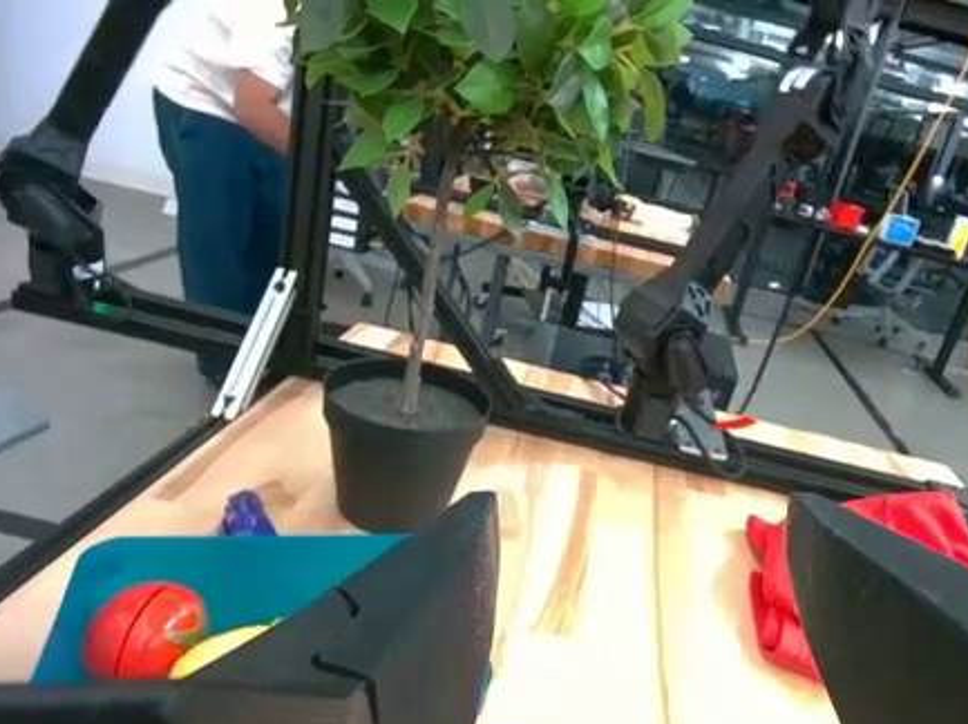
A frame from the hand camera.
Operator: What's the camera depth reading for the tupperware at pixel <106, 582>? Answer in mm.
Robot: Around 360mm.
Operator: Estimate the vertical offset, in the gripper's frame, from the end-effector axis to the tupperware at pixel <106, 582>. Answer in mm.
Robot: 156mm down.
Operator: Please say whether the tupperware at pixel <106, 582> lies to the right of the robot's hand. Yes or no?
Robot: No
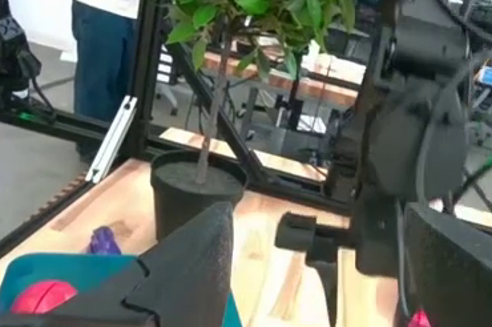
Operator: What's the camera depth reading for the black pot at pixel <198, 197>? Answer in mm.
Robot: Around 483mm.
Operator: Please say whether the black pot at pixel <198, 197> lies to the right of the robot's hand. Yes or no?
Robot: No
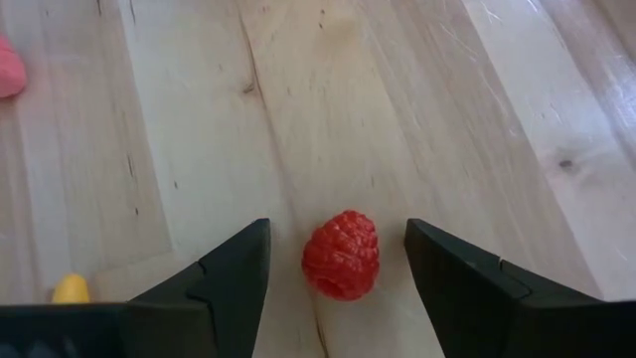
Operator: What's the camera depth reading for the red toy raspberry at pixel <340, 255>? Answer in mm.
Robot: Around 97mm.
